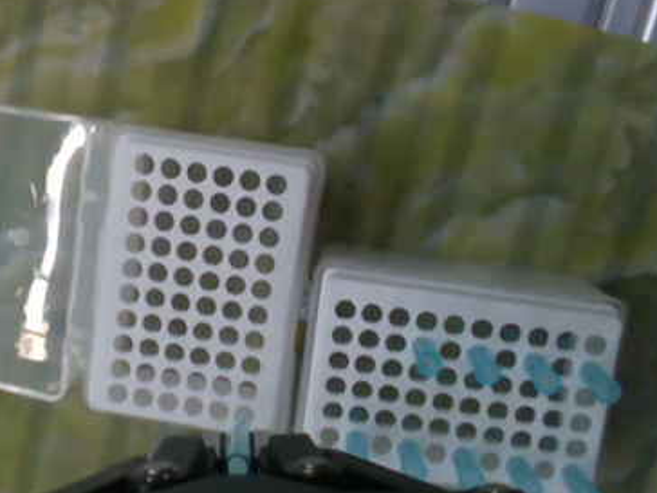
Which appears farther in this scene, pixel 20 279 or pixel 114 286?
pixel 20 279

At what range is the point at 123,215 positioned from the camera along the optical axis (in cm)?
30.9

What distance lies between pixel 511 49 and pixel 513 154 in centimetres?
4.4

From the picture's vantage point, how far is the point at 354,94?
354 mm

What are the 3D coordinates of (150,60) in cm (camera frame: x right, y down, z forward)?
(-7.8, -8.2, 35.0)

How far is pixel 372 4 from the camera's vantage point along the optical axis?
347 mm

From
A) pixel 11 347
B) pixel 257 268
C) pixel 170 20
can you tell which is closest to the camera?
pixel 257 268

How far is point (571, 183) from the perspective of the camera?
0.36 m

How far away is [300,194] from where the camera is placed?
30.6 centimetres

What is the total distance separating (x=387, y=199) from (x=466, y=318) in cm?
7.4

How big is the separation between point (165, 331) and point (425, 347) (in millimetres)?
100

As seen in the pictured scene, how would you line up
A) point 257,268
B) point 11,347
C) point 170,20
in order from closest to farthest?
point 257,268 → point 170,20 → point 11,347

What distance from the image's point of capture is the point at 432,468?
31.9 cm

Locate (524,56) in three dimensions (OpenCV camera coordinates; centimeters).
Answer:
(8.2, -8.0, 35.2)

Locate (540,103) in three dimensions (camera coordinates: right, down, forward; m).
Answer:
(0.089, -0.061, 0.355)

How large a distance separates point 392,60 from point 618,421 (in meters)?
0.19

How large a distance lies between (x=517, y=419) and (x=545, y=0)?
17.2cm

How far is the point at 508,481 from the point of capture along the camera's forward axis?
31.7 centimetres

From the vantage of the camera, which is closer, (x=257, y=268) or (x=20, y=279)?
(x=257, y=268)

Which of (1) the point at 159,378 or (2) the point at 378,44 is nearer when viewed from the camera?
(1) the point at 159,378

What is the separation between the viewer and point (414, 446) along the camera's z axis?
0.32m

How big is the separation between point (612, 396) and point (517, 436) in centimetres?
3.9

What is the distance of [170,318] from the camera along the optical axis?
1.037ft
